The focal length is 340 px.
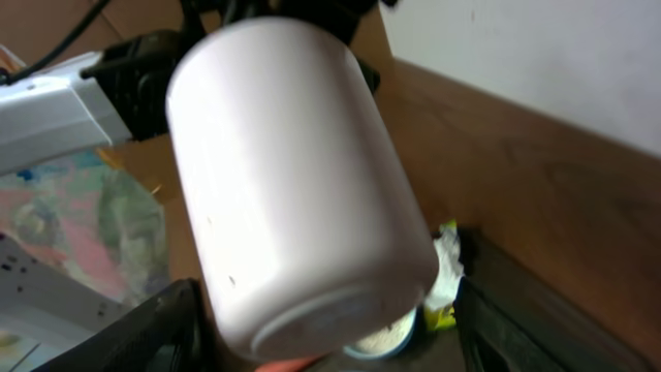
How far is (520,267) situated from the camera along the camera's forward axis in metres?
0.457

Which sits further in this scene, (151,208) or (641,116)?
(151,208)

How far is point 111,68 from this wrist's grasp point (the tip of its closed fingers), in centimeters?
21.1

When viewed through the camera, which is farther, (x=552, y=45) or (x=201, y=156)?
(x=552, y=45)

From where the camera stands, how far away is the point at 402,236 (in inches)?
3.18

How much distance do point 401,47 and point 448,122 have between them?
0.354m

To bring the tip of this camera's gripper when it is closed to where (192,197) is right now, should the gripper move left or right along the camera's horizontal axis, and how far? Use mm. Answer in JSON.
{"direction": "left", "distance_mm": 37}

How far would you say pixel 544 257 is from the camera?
0.454 metres

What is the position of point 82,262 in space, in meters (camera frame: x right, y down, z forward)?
(-0.702, 0.225, 0.950)

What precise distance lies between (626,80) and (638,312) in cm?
31.5

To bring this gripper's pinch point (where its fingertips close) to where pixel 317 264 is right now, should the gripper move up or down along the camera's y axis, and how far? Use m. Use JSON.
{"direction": "up", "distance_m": 0.017}

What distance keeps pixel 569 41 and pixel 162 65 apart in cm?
58.0

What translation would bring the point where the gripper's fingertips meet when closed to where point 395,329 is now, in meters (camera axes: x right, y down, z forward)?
(0.090, 0.157, 0.348)

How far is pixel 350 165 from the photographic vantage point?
87 millimetres

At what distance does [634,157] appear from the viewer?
0.501 m

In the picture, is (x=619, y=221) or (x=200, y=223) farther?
(x=619, y=221)

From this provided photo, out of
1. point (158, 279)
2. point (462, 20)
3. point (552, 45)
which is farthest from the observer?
point (158, 279)

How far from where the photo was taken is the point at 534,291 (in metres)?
0.427

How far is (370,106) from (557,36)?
580mm

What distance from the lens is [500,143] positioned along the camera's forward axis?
623 mm

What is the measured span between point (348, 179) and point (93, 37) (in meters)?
0.824

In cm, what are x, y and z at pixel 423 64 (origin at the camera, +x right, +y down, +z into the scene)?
(26.0, -32.2, 89.9)

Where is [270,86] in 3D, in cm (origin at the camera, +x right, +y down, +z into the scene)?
(-1.6, -2.7, 9.3)

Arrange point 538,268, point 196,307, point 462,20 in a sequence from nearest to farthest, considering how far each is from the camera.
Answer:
point 196,307
point 538,268
point 462,20

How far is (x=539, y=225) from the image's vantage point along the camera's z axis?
0.487m

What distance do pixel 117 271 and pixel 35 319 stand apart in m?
0.799

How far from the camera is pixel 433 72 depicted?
2.873ft
